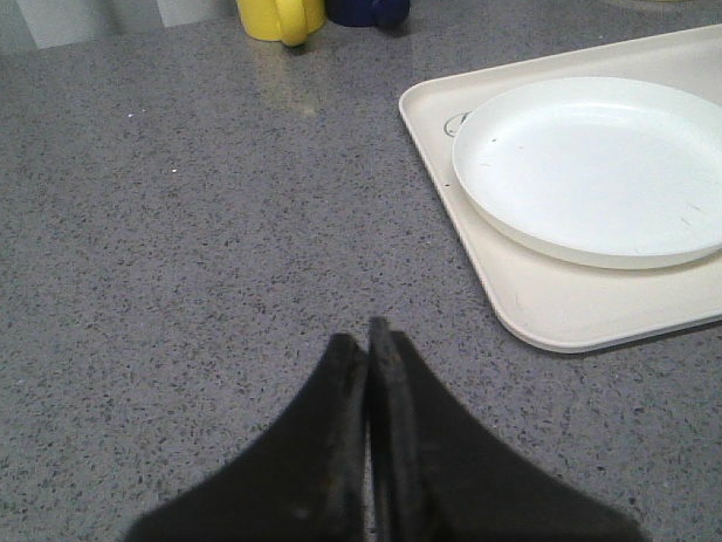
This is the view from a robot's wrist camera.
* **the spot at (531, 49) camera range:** 497 millimetres
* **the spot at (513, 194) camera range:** 358 millimetres
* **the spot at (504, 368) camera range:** 277 millimetres
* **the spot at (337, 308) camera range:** 314 millimetres
